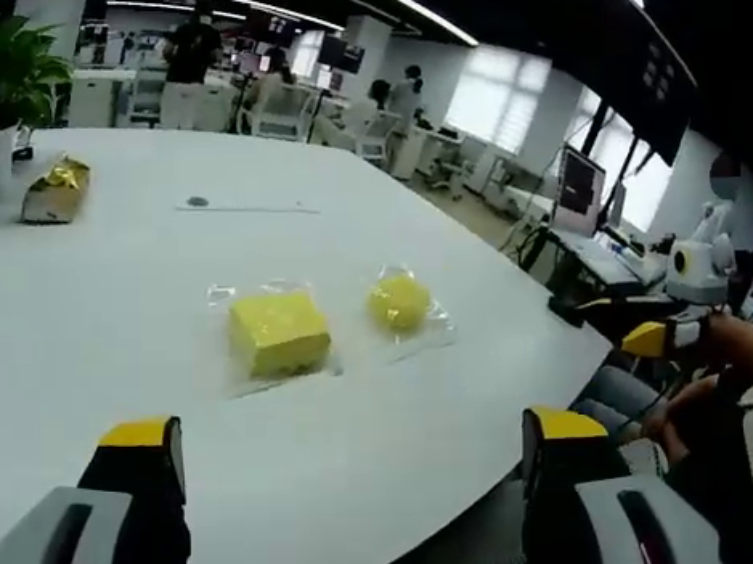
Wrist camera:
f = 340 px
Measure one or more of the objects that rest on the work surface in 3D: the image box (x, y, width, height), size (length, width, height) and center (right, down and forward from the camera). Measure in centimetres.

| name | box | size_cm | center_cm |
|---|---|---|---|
| yellow square block | [230, 291, 101, 87] | [8.8, 7.5, 4.1] | [-10.1, 5.6, 33.3] |

